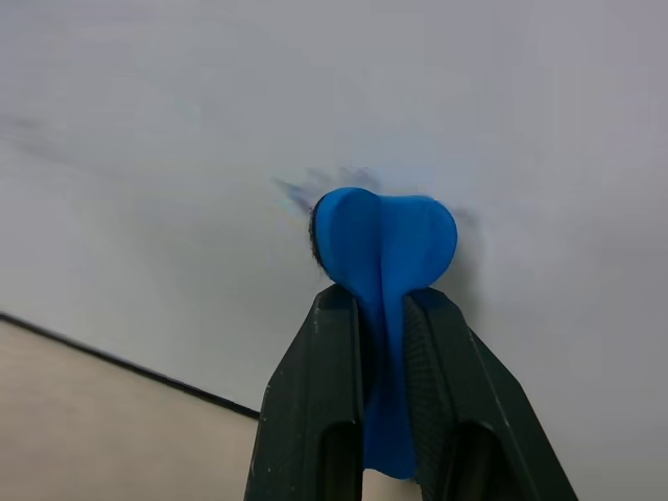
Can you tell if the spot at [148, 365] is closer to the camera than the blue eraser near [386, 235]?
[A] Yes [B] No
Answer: B
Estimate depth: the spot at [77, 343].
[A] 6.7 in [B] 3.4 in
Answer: A
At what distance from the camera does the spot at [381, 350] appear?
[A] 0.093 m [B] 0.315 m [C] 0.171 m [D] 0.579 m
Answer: A
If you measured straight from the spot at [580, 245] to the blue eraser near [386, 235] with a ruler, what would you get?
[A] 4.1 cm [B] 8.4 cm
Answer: A
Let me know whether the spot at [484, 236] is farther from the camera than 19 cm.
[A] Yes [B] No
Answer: B
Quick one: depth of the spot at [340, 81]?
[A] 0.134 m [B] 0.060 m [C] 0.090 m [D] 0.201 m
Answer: C
